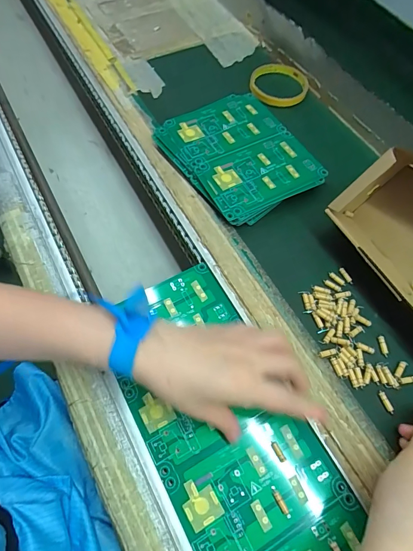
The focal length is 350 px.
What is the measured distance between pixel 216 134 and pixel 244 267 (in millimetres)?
183

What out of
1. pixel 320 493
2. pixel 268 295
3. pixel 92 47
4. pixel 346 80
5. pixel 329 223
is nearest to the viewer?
pixel 320 493

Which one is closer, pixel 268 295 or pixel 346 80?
pixel 268 295

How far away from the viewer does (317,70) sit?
0.495 m

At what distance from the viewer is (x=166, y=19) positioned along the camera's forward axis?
590 mm

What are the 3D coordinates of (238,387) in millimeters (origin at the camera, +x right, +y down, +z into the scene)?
(24, 85, 264)

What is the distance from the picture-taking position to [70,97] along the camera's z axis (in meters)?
0.672

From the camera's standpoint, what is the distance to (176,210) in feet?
1.367

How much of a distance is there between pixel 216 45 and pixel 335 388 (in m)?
0.533

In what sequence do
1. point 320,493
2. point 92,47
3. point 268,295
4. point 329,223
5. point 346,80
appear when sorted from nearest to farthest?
point 320,493, point 268,295, point 329,223, point 346,80, point 92,47

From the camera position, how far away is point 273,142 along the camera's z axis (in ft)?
1.446

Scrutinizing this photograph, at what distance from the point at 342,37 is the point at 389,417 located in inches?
82.25

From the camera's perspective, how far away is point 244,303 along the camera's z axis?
36.3 centimetres

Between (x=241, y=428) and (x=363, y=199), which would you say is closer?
(x=241, y=428)

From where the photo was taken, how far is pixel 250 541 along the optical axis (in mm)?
282

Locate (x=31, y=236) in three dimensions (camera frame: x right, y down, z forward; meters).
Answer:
(-0.198, -0.045, 0.390)

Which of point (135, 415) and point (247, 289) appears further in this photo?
point (247, 289)

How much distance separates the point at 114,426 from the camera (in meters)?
0.306

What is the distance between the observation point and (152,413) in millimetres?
322

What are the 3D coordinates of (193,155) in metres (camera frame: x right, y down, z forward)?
(-0.016, -0.145, 0.421)

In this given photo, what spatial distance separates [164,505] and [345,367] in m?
0.202

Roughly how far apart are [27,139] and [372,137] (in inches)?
22.72

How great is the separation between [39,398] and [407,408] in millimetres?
406
